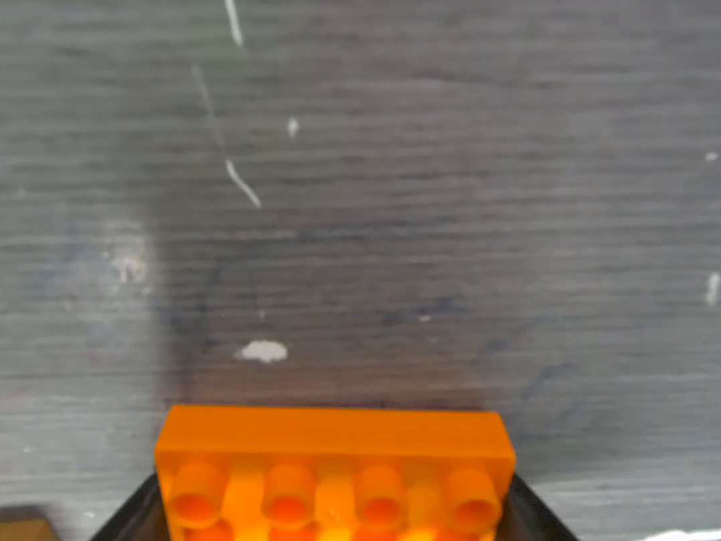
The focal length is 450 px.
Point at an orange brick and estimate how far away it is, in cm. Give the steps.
Location: (370, 494)
Edge pixels: (163, 494), (501, 502)
Apparent size = sqrt((501 - 163)^2 + (502 - 494)^2) = 338 px
Actual size ≈ 5.9 cm
Depth = focal length * actual size / apparent size = 450 * 5.9 / 338 = 7.9 cm
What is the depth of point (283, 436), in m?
0.080
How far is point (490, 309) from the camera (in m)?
0.075
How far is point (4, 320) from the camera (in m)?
0.075
